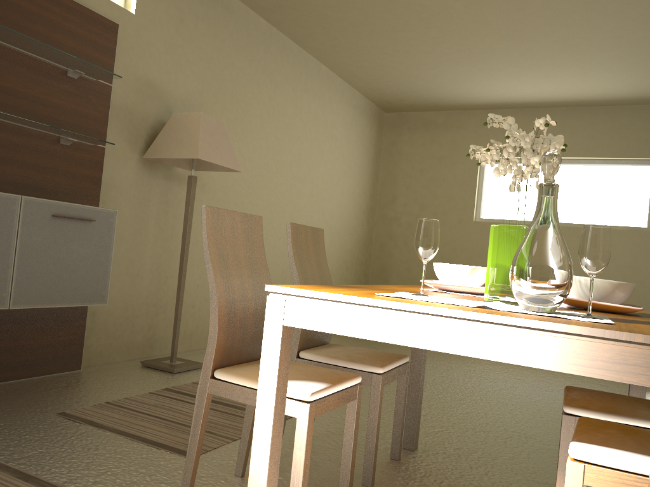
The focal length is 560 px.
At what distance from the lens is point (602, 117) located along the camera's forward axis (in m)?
6.69

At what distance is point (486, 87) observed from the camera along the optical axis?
21.1 feet

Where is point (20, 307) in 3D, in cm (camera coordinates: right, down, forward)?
(-153, 32, 283)

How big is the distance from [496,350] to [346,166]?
5.84m

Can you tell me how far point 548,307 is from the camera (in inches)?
56.0

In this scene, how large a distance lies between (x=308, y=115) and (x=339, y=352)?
13.4 feet

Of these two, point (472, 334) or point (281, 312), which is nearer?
point (472, 334)

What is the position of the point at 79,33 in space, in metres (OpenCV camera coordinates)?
(-1.49, -1.27, 3.40)

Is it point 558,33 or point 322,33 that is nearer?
point 558,33

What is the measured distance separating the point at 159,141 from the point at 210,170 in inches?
18.8

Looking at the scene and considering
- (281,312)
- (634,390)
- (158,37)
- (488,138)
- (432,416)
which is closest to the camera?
(281,312)

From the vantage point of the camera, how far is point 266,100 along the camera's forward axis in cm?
530

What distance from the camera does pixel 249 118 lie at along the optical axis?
5.08 m

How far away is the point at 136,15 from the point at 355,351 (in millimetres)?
2845

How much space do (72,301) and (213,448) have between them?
1.25 m

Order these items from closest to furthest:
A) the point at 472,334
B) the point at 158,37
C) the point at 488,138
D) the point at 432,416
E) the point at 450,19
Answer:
1. the point at 472,334
2. the point at 432,416
3. the point at 158,37
4. the point at 450,19
5. the point at 488,138

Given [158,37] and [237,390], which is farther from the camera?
[158,37]

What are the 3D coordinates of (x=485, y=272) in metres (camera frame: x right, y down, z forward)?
(0.61, 0.11, 2.16)

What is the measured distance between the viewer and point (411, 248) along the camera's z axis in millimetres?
7652

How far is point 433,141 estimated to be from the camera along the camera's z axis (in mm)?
7612

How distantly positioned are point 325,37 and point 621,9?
2536 mm

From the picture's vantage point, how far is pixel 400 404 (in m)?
2.54

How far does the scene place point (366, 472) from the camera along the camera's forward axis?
2.21 meters
